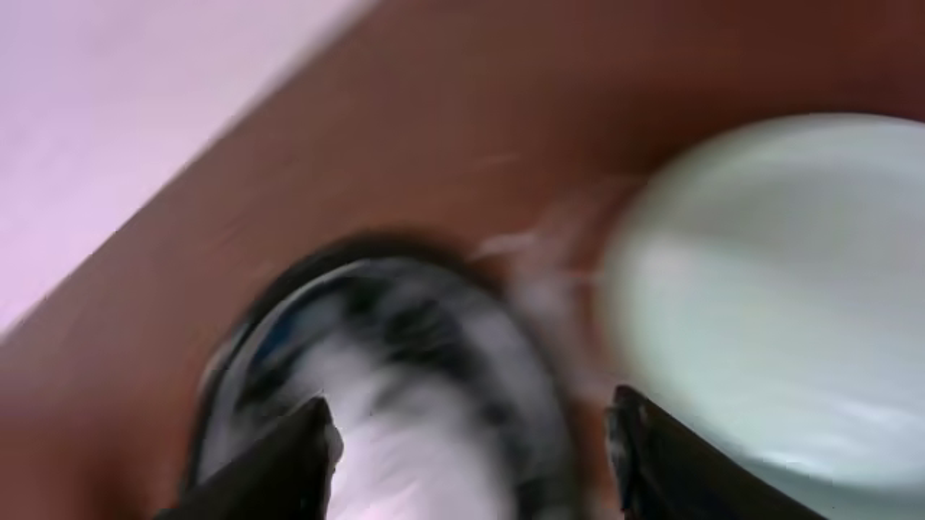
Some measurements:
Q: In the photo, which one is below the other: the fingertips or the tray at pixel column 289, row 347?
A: The fingertips
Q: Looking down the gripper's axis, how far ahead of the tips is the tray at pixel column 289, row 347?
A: 26.6 cm
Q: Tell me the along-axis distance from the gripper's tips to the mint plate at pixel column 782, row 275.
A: 15.2 cm
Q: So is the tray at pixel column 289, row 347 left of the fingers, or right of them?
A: Left
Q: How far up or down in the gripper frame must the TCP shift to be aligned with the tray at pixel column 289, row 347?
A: 16.9 cm down
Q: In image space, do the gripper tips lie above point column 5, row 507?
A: Yes
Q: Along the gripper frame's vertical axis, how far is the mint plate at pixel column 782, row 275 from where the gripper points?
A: 4.0 cm down
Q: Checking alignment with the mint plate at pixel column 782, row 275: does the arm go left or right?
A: Right
